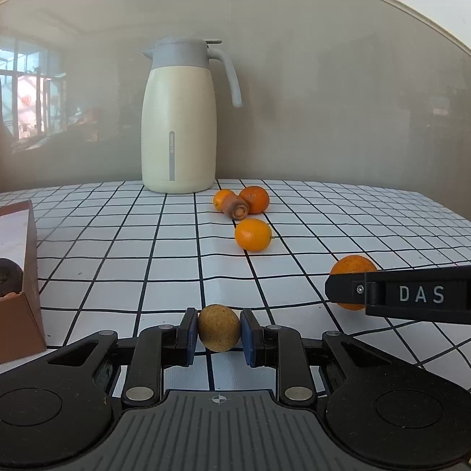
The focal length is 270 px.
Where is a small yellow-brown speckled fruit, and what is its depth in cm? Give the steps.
Position in the image: (218, 328)
Endpoints: (218, 304), (220, 352)
Span in the image = sqrt((220 - 218)^2 + (352 - 304)^2) = 48 px
Real span: about 2.6 cm
Depth = focal length * real span / span in the image = 270 * 2.6 / 48 = 14.6 cm
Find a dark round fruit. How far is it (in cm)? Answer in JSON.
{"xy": [0, 279], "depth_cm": 16.2}
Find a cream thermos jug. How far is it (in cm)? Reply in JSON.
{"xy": [179, 120], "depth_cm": 38.7}
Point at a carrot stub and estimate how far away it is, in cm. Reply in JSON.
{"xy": [238, 207], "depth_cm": 33.8}
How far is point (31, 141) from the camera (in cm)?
48.3
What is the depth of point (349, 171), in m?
0.591
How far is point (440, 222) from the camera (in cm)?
39.6
